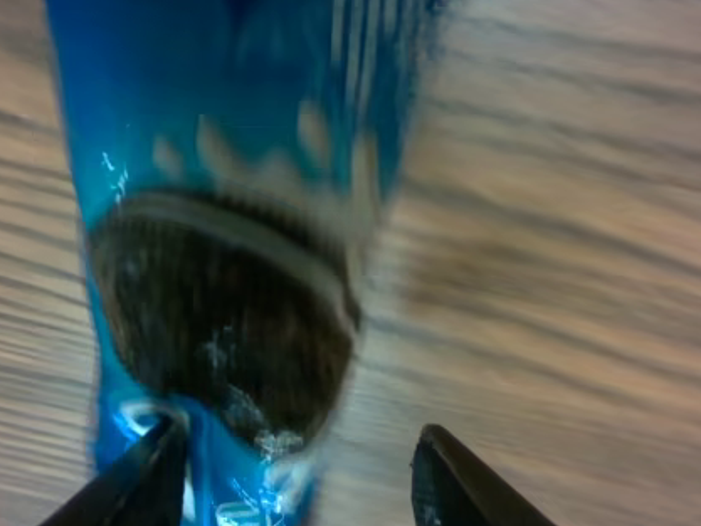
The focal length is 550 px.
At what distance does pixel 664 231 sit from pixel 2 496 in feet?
0.561

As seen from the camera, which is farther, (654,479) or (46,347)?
(654,479)

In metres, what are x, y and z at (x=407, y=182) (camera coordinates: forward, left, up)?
(0.105, -0.011, 0.015)

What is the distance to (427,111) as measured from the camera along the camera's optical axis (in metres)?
0.099

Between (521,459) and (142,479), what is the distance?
0.321 ft

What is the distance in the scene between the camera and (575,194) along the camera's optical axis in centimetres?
10.8

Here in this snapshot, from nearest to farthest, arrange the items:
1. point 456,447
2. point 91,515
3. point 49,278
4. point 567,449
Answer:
point 91,515 → point 456,447 → point 49,278 → point 567,449

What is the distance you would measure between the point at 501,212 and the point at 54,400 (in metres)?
0.110

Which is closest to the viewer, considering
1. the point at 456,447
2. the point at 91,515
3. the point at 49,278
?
the point at 91,515

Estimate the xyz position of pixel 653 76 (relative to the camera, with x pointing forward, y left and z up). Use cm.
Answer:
(9.9, -5.2, 3.2)

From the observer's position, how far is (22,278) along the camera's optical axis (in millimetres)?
110

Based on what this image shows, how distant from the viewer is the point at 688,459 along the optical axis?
0.455 feet

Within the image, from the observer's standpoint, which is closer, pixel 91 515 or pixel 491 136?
pixel 91 515

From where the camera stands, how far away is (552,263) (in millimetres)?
114

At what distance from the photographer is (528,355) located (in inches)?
4.87

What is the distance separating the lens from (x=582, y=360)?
125 millimetres

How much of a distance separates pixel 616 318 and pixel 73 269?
115 millimetres

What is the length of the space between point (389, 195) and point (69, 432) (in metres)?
0.097

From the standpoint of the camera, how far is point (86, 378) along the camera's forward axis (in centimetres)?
12.2

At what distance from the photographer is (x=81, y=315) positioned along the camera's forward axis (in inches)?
4.50

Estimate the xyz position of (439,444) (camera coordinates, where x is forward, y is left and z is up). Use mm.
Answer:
(85, -13, -28)

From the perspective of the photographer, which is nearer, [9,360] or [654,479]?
[9,360]

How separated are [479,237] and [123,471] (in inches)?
3.00
